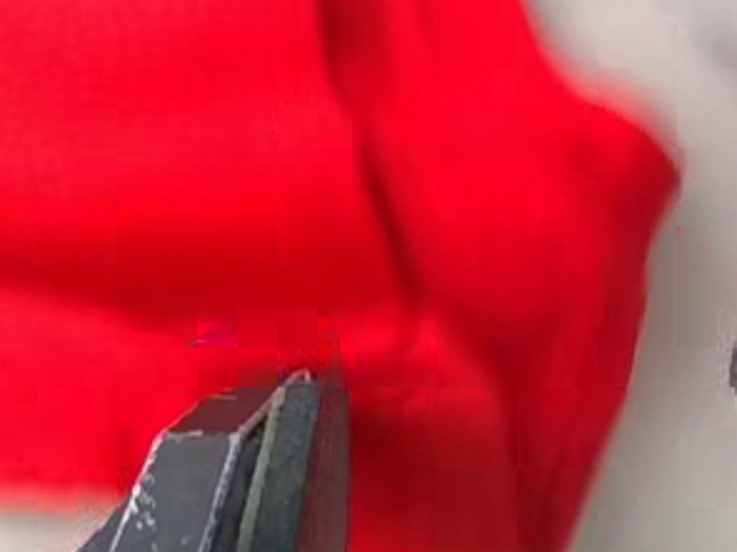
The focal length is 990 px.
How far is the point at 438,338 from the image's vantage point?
0.366 feet

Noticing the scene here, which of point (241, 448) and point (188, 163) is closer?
point (241, 448)

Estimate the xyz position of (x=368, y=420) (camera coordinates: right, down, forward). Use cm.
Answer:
(0.0, 1.6, 10.6)

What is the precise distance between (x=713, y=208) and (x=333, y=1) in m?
0.07

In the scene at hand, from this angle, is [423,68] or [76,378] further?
[423,68]

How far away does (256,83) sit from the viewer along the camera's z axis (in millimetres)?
134

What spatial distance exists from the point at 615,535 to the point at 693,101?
7.2 centimetres

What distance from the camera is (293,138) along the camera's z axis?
126mm

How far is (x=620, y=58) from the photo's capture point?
15.5 centimetres

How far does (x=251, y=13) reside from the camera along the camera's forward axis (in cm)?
14.6

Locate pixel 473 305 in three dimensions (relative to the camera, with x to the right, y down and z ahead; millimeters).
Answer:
(13, 4, 118)

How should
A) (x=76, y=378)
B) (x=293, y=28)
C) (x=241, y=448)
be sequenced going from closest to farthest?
(x=241, y=448) → (x=76, y=378) → (x=293, y=28)

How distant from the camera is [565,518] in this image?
115 millimetres

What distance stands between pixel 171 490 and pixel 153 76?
0.258ft

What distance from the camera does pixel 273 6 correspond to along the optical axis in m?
0.15

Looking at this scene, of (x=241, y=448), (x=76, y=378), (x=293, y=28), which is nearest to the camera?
(x=241, y=448)

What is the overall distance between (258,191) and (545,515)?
0.170ft

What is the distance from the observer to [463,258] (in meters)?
0.12

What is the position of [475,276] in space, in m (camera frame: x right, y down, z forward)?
(0.013, 0.000, 0.122)

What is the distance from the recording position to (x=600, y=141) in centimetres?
14.2

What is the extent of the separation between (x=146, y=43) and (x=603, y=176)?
65 mm

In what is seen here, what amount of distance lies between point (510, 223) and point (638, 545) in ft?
0.15

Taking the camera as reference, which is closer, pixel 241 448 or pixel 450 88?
pixel 241 448
